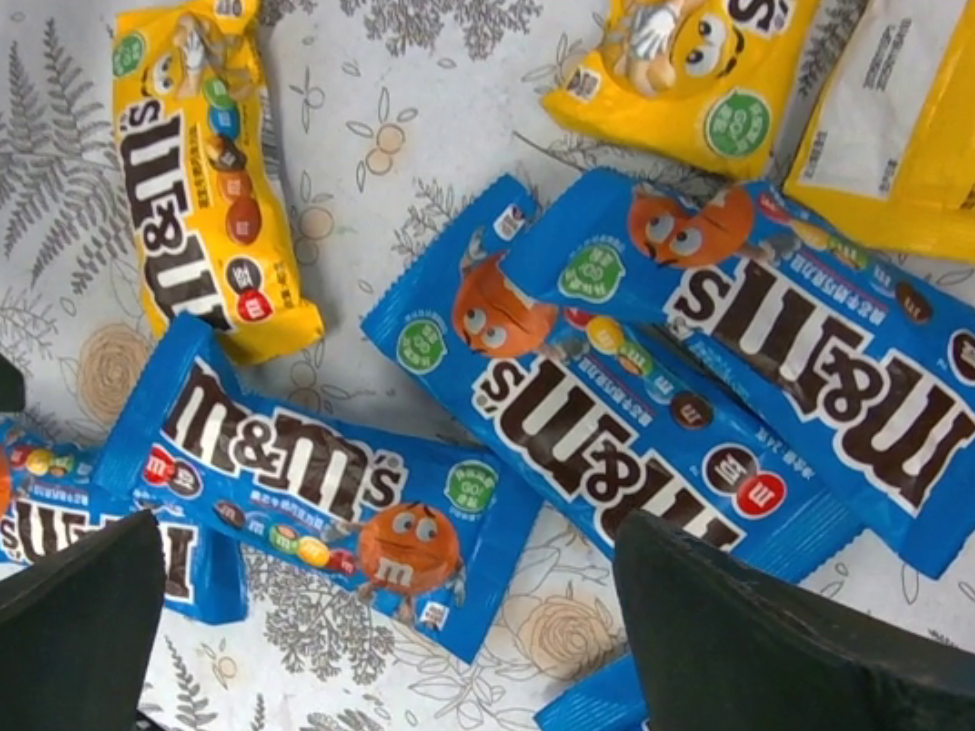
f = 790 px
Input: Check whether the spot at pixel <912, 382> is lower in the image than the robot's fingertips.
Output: No
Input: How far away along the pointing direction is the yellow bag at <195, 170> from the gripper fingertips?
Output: Approximately 13.6 cm
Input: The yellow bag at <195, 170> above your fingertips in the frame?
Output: Yes
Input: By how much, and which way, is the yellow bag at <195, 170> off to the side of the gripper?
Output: Left: 6.0 cm
